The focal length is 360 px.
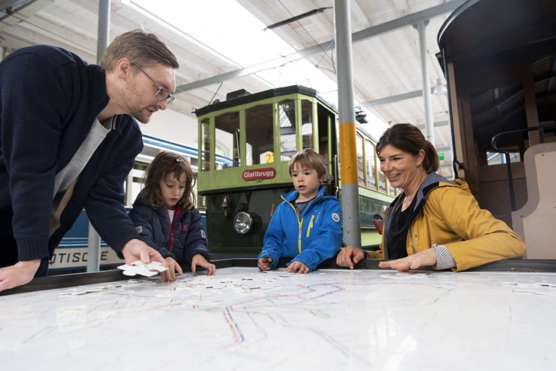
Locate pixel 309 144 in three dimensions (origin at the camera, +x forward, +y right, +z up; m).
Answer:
(3.47, 0.30, 0.40)

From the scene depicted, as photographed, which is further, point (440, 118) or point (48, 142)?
point (440, 118)

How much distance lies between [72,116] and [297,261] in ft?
3.11

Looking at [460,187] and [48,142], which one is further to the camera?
[460,187]

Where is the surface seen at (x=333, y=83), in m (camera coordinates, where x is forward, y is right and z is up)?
(8.06, 1.25, 2.30)

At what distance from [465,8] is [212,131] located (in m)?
2.55

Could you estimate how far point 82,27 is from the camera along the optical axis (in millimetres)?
6055

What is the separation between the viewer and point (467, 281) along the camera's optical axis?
1028 mm

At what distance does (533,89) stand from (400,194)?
73.5 inches

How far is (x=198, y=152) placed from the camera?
13.0 feet

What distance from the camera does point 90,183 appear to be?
1.29m

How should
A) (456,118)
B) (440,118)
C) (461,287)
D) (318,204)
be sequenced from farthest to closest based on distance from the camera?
(440,118) → (456,118) → (318,204) → (461,287)

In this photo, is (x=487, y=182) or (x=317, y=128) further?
(x=317, y=128)

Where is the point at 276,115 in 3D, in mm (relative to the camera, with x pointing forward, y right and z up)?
(3520, -19, 687)

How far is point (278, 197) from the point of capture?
3271 millimetres

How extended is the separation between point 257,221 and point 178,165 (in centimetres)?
154

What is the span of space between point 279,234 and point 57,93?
119 cm

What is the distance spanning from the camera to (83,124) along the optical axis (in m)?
1.15

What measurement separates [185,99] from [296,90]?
653 centimetres

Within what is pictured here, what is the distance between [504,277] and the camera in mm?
1106

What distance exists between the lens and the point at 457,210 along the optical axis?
1.32 m

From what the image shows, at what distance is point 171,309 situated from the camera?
0.73 m

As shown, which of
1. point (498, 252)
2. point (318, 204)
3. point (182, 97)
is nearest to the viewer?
point (498, 252)
